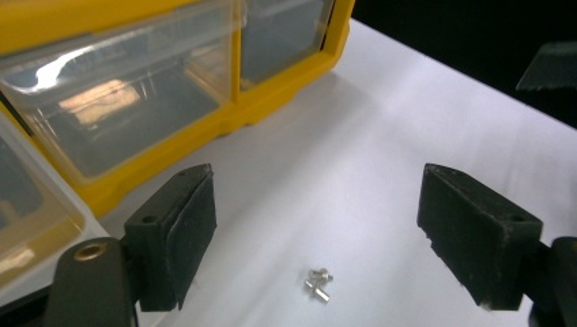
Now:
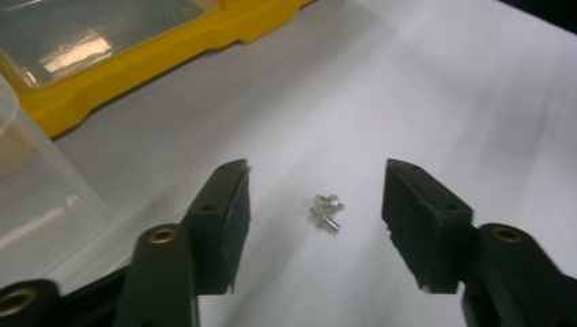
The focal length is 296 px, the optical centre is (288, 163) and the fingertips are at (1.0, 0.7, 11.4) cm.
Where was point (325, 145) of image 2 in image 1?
[318, 220]
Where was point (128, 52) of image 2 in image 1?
[156, 146]
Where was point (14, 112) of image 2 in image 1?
[75, 204]
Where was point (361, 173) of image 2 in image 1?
[348, 247]
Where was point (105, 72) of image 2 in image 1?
[138, 166]
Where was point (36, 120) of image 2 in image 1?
[90, 207]
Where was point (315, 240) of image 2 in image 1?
[307, 308]
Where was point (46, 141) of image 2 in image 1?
[94, 221]
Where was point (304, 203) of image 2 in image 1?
[298, 275]
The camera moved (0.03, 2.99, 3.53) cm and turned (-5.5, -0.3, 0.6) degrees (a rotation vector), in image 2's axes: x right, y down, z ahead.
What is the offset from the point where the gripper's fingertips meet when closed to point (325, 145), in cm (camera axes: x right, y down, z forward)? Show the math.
Same point in image 1: (318, 220)
Lens distortion: small
Corrected for the turn = (318, 220) rotated by (5.5, 0.3, -0.6) degrees = (320, 191)
Disparity in y = 191 − 145 = 46 px
Pixels from centre = 191 − 163 = 28 px
Depth = (focal length × move down − pixels from centre × move ahead) / disparity = (296 × 2.99 − 28 × 3.53) / 46 = (885.04 − 98.84) / 46 = 786.2 / 46 = 17.1 cm
Right of the camera = (x − centre x) × depth / focal length = (325 − 288) × 17.1 / 296 = 2.1 cm
Down from the camera = (y − centre y) × depth / focal length = (145 − 163) × 17.1 / 296 = -1.0 cm
Offset = (right, down, depth) − fingertips = (2.1, -1.0, 17.1) − (1.0, 0.7, 11.4) = (1.1, -1.7, 5.7) cm
Between the fingers? no
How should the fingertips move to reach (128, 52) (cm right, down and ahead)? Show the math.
Same point in image 1: (156, 146)
Lens distortion: small
Corrected for the turn = (156, 146) rotated by (5.5, 0.3, -0.6) degrees = (156, 119)
Disparity in y = 119 − 52 = 67 px
Pixels from centre = 119 − 163 = -44 px
Depth = (focal length × move down − pixels from centre × move ahead) / disparity = (296 × 2.99 − (-44) × 3.53) / 67 = (885.04 − (-155.32)) / 67 = 1040.36 / 67 = 15.5 cm
Right of the camera = (x − centre x) × depth / focal length = (128 − 288) × 15.5 / 296 = -8.4 cm
Down from the camera = (y − centre y) × depth / focal length = (52 − 163) × 15.5 / 296 = -5.8 cm
Offset = (right, down, depth) − fingertips = (-8.4, -5.8, 15.5) − (1.0, 0.7, 11.4) = (-9.4, -6.5, 4.1) cm
Between the fingers? no
